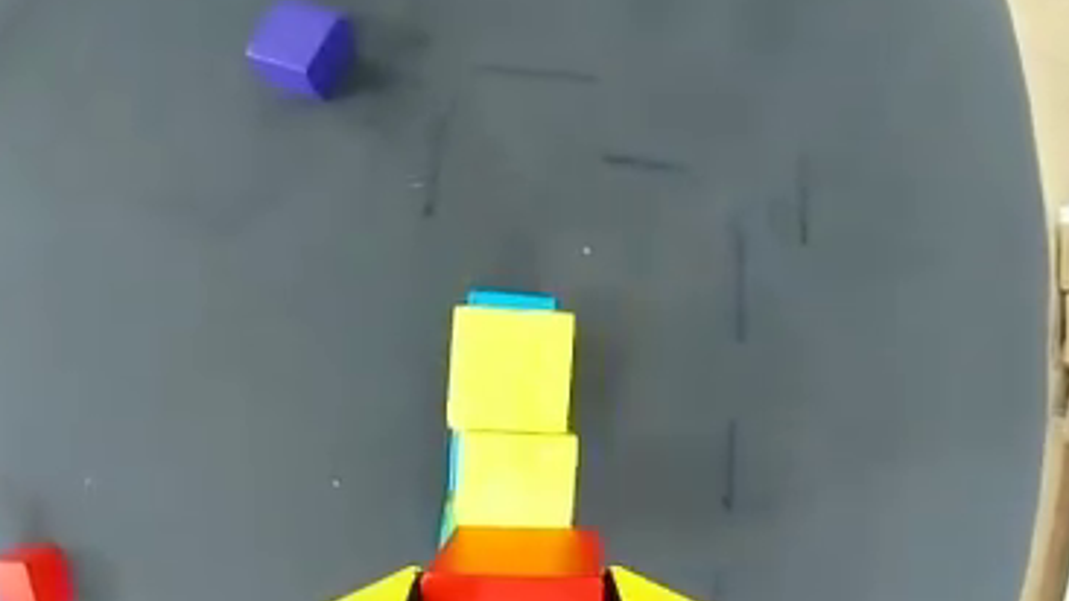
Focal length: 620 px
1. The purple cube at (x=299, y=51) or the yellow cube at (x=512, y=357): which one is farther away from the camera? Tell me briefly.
I think the purple cube.
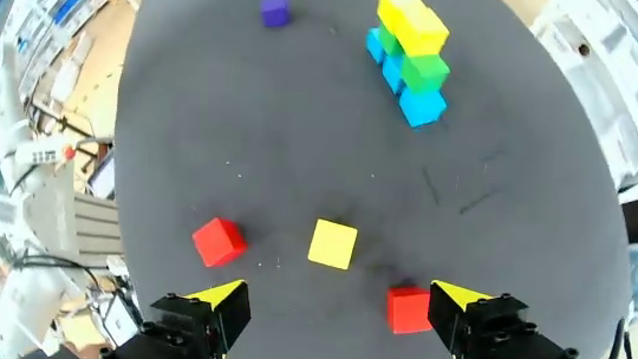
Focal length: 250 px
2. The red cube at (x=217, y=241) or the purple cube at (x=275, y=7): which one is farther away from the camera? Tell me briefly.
I think the purple cube.
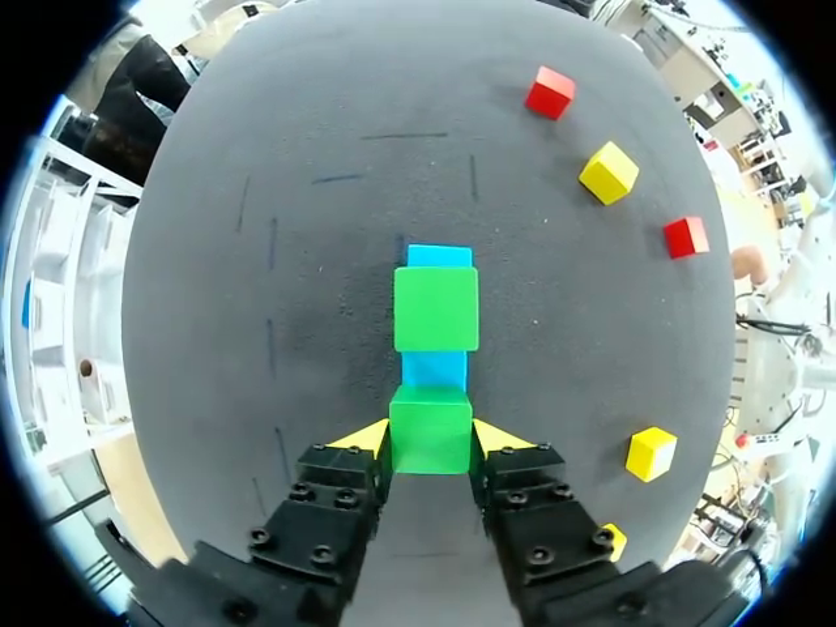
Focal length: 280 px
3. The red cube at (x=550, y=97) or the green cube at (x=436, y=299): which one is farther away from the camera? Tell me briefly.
I think the red cube.
